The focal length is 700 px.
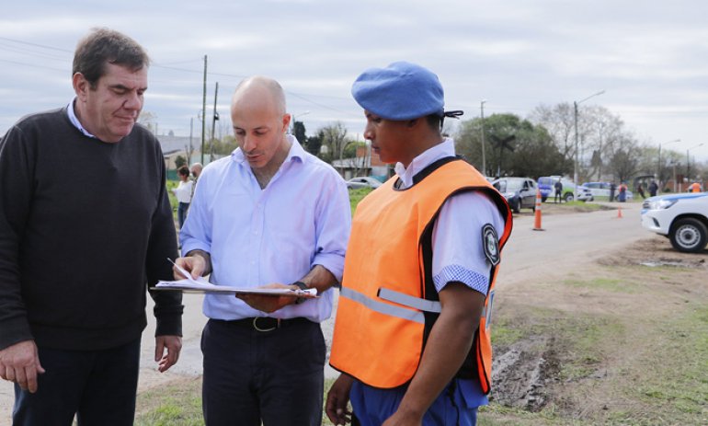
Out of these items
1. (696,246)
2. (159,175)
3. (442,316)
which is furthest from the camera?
(696,246)

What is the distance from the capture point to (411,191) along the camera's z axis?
248 centimetres

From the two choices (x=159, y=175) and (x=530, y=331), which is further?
(x=530, y=331)

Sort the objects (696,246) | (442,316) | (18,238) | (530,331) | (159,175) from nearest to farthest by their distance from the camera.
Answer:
(442,316) < (18,238) < (159,175) < (530,331) < (696,246)

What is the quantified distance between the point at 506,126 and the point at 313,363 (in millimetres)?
75170

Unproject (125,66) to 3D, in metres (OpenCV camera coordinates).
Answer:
(-0.93, -0.60, 2.88)

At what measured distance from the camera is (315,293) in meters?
2.67

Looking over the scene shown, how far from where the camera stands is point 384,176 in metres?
70.8

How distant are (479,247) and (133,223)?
5.13ft

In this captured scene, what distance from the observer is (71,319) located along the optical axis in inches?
114

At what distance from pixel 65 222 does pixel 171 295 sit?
0.74 m

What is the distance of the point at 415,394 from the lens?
230cm

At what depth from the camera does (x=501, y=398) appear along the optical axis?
16.7ft

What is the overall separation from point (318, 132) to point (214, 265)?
66514 mm

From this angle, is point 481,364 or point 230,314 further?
point 230,314

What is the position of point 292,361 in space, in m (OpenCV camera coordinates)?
(-0.25, 0.61, 2.91)

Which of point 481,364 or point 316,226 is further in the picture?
point 316,226

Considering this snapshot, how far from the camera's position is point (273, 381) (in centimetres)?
289

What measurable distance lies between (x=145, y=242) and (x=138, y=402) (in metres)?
2.14

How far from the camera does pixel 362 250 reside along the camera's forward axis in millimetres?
2586

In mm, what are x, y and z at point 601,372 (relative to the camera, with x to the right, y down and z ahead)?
(1985, 1274, 5637)

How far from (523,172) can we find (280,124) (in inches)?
2535

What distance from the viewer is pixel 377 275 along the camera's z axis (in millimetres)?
2457
